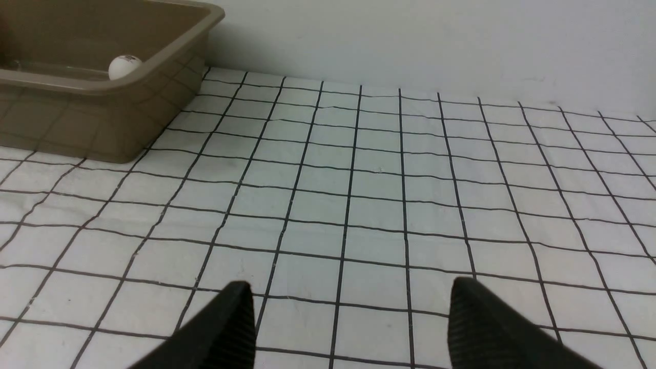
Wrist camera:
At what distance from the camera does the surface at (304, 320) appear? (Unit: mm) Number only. 297
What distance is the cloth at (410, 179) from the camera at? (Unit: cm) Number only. 43.1
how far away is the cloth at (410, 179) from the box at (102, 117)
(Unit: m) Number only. 0.266
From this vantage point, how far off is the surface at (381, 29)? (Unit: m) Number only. 0.546
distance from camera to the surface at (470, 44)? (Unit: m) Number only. 0.543
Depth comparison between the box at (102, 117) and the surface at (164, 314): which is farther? box at (102, 117)
